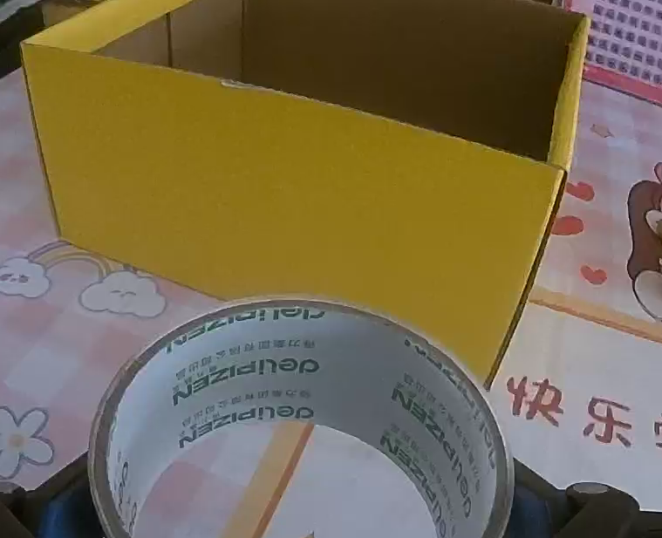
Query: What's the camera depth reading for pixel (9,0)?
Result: Close to 534 mm.
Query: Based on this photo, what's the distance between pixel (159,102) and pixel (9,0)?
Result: It comes to 410 mm.
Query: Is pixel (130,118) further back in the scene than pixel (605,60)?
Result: No.
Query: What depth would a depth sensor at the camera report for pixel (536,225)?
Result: 225 mm or so.
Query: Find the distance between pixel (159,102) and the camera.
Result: Close to 256 mm.
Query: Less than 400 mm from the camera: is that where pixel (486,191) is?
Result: Yes.
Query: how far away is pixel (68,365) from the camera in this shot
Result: The camera is 277 mm from pixel (68,365).
